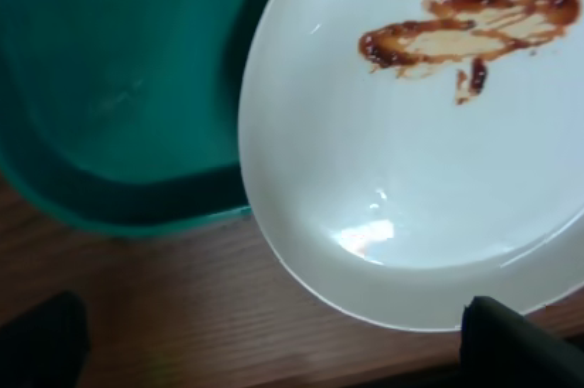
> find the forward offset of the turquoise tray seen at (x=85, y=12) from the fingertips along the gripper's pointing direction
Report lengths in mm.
84 mm
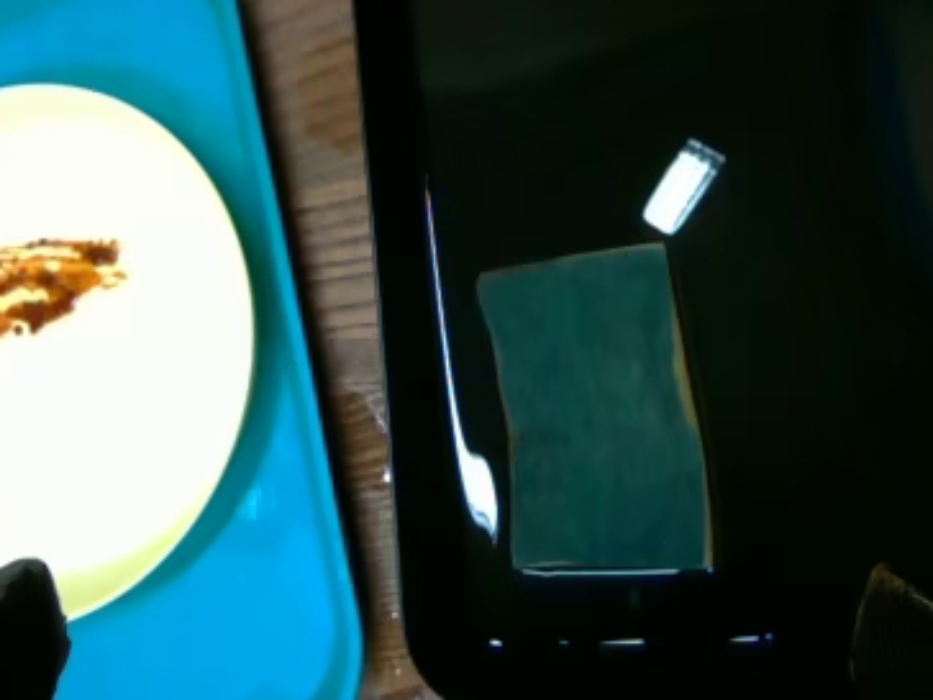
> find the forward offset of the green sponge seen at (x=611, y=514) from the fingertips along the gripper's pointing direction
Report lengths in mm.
128 mm
